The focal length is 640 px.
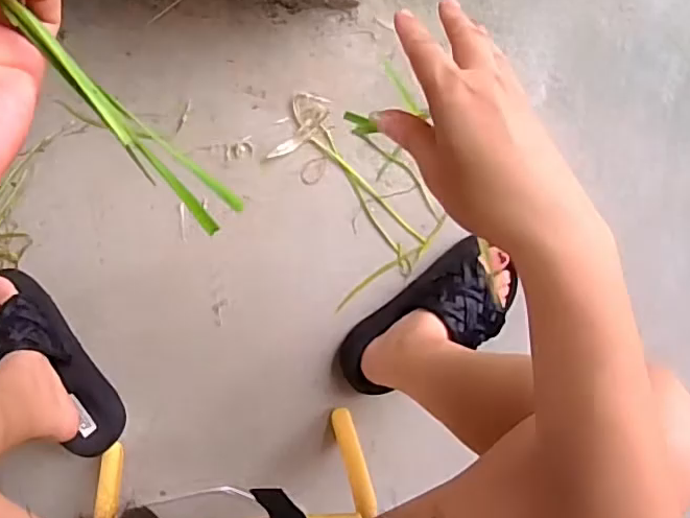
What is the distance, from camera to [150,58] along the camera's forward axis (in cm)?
70.0

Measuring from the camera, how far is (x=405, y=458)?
2.631 ft

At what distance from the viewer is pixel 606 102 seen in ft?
2.701

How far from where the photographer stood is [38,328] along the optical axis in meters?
0.641

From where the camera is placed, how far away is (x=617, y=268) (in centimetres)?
27.5

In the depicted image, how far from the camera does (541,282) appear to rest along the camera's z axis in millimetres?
273
